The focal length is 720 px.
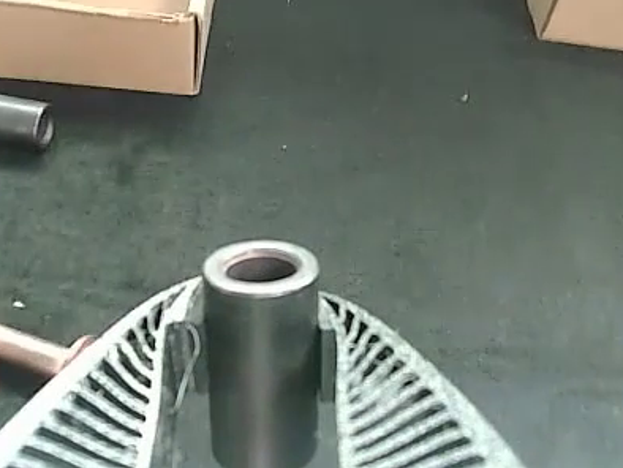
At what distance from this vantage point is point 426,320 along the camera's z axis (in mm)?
257

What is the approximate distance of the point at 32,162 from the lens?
0.283 meters

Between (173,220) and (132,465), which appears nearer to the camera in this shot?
(132,465)

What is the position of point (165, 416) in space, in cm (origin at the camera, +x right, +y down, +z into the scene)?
(-2.0, 2.5, 10.0)

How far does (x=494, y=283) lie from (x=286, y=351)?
6.66 inches

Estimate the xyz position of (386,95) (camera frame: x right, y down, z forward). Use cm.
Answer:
(3.6, -6.6, 33.8)

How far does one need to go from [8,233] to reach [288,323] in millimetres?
181

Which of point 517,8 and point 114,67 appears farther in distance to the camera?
point 517,8

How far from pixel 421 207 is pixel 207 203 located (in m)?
0.086

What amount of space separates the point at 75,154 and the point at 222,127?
0.063 meters

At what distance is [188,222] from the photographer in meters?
0.273

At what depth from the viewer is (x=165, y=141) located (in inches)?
11.84

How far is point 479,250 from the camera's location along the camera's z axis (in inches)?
11.05

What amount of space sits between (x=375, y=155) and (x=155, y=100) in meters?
0.101

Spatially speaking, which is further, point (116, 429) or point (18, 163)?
point (18, 163)

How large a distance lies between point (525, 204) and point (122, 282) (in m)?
0.164

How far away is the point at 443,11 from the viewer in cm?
39.0

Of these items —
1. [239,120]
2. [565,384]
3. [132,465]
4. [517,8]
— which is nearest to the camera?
[132,465]

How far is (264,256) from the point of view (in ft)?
0.409

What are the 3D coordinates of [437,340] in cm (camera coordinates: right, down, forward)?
(4.3, 3.7, 25.2)

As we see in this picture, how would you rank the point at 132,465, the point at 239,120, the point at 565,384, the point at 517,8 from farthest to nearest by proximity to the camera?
the point at 517,8, the point at 239,120, the point at 565,384, the point at 132,465

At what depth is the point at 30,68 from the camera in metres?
0.296

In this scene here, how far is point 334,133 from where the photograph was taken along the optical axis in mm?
316
